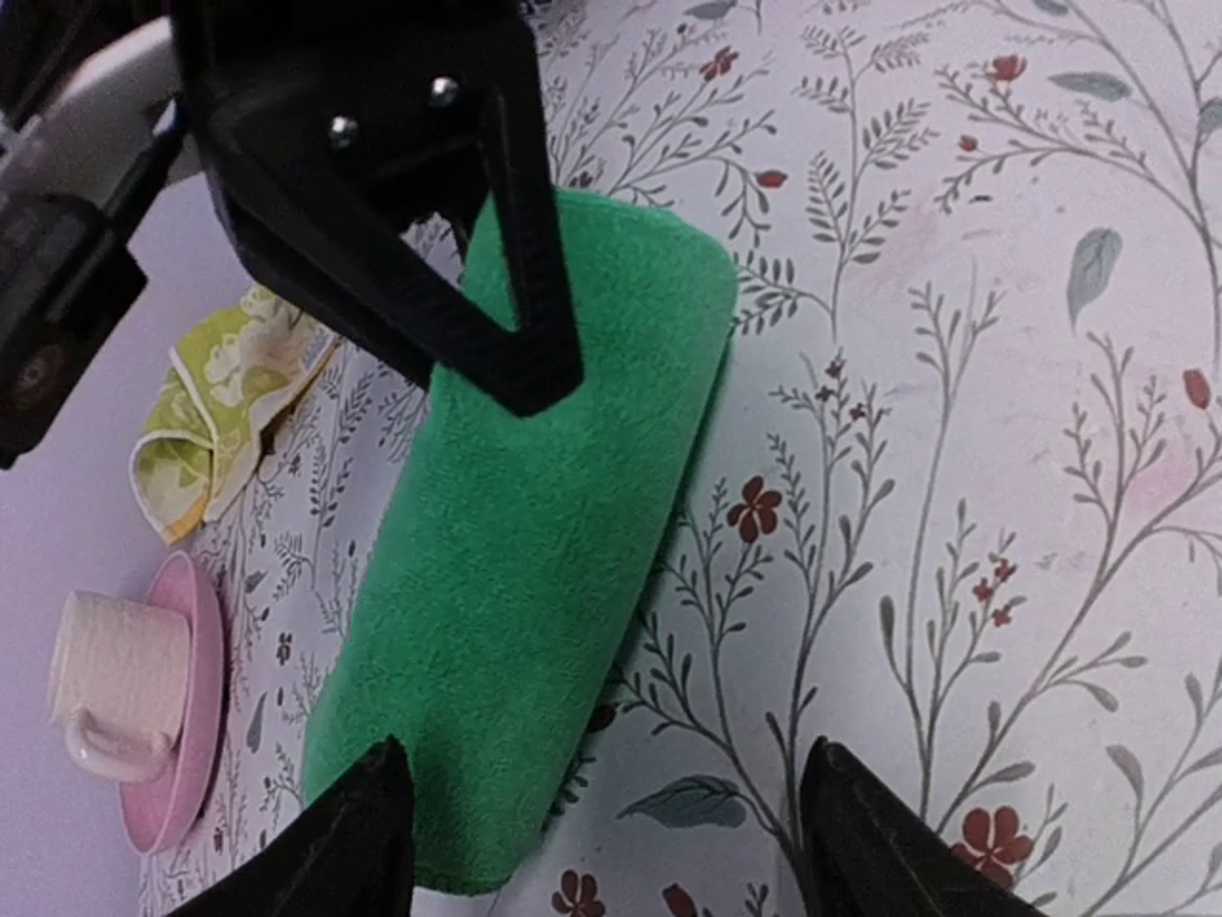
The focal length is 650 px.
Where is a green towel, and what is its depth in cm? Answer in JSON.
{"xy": [524, 526], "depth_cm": 11.8}
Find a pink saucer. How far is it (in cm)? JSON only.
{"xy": [149, 810], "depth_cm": 30.0}
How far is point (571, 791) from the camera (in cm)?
14.6
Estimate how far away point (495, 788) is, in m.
0.114
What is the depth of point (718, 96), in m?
0.213
